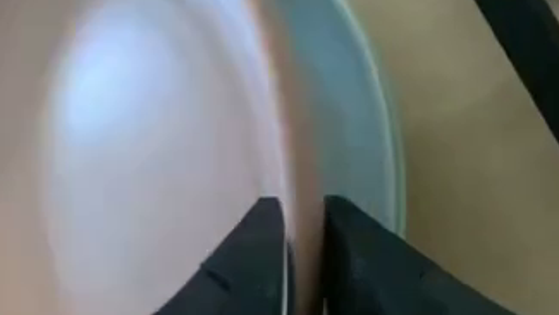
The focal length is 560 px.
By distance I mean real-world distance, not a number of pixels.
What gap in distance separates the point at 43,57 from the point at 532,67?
0.489 feet

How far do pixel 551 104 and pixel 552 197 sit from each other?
28 mm

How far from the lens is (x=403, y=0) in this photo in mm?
183

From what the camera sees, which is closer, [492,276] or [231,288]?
[231,288]

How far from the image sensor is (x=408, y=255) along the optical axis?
80mm

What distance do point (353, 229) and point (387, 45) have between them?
0.108 m

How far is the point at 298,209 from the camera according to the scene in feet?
0.289

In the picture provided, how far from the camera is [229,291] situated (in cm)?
6.8

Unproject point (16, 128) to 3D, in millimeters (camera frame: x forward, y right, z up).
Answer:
(193, -94, 10)

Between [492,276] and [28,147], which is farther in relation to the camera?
[28,147]

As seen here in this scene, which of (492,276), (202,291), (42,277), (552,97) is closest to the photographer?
(202,291)

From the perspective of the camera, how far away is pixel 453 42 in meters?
0.172

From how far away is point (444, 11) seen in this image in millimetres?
174

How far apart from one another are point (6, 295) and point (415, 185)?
14.1 centimetres

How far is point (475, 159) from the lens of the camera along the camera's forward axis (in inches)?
6.46

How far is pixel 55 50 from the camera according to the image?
0.180 m

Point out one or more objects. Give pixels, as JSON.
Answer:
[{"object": "pale plate", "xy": [353, 109]}]

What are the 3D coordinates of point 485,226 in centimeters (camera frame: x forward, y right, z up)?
(16.0, 5.8, -1.9)
